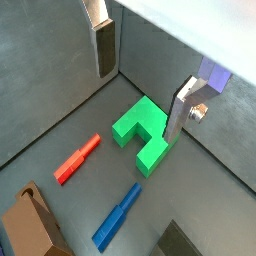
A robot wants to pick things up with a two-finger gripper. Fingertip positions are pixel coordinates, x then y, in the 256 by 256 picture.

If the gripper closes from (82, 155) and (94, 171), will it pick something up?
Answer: No

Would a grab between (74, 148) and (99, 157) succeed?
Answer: Yes

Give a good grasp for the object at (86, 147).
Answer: [[64, 159], [80, 178]]

